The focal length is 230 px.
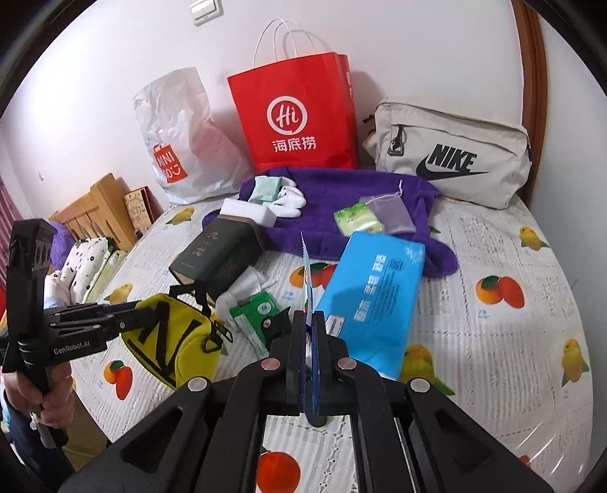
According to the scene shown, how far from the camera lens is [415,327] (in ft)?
0.749

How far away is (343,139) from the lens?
408 millimetres

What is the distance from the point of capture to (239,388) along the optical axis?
6.4 centimetres

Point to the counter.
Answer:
(493, 341)

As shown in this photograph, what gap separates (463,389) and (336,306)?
0.159m

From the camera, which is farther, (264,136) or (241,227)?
(264,136)

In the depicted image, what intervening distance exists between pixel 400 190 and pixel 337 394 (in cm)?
39.5

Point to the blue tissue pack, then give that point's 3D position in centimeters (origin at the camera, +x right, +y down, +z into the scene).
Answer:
(375, 288), at (6.1, 2.7, 20.5)

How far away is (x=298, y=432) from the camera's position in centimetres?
17.2

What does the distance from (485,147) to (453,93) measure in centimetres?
20.1

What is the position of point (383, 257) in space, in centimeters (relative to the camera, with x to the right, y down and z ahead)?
(7.6, 0.0, 22.9)

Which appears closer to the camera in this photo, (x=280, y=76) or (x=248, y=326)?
(x=248, y=326)

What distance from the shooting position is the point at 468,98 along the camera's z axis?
36.1cm

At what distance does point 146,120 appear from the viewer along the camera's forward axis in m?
0.347

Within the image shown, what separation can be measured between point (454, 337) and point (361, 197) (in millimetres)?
280

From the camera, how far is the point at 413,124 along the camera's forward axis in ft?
1.149

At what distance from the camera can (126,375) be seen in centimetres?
22.5

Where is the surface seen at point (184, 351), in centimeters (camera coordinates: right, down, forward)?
(-9.6, 7.2, 15.2)

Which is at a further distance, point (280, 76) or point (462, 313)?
point (280, 76)
